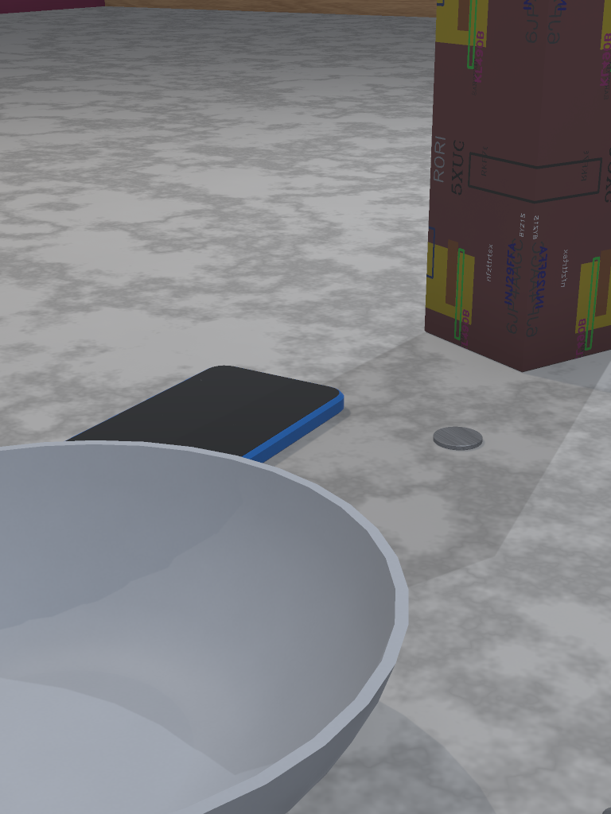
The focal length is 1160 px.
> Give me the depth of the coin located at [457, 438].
46.9 cm
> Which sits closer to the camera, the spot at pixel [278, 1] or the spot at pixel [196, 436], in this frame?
The spot at pixel [196, 436]
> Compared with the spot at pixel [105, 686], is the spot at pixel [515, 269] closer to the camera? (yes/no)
No
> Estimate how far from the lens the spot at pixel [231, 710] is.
29.9 cm
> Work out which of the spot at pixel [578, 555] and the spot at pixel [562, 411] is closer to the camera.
The spot at pixel [578, 555]
